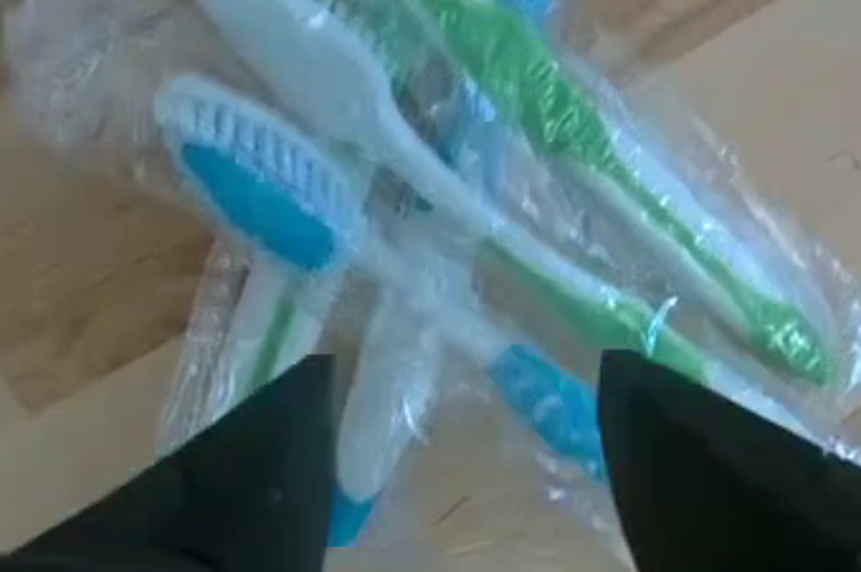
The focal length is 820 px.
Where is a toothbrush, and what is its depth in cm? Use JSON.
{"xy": [490, 41], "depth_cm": 11.9}
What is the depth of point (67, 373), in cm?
12.6
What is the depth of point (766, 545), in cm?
6.7
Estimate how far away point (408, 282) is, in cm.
11.9
